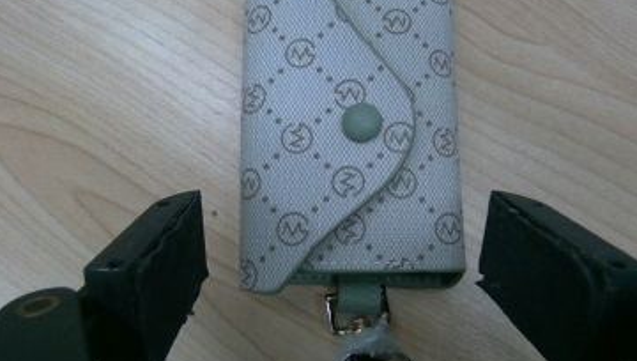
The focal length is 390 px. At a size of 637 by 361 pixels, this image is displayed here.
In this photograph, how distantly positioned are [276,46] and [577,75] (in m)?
0.10

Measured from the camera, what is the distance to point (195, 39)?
0.13 m

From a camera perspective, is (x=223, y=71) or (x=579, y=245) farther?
(x=223, y=71)

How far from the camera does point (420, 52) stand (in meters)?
0.11

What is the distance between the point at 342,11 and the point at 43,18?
0.11 metres

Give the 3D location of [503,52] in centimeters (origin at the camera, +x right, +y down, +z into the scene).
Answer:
(6.3, -4.4, 13.4)

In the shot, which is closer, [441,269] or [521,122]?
[441,269]

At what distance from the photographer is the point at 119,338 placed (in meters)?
0.06

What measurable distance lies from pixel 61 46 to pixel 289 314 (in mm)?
119

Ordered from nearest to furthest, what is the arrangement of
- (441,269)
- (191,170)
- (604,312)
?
(604,312)
(441,269)
(191,170)

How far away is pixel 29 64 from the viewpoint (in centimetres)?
12.9

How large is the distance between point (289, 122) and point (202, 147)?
3.8cm

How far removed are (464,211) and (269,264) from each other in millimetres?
67

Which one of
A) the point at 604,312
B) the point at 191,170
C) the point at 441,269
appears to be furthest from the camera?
the point at 191,170

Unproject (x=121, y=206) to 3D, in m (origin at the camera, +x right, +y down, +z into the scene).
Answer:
(-0.064, 0.008, 0.123)

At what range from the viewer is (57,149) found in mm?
125

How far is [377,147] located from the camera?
10.1 centimetres

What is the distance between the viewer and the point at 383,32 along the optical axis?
0.367ft

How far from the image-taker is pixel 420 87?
0.11 m

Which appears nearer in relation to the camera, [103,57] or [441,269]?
[441,269]

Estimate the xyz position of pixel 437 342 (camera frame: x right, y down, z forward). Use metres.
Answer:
(0.037, 0.050, 0.118)

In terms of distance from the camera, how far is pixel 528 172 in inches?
5.02

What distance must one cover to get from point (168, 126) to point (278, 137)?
1.83 inches
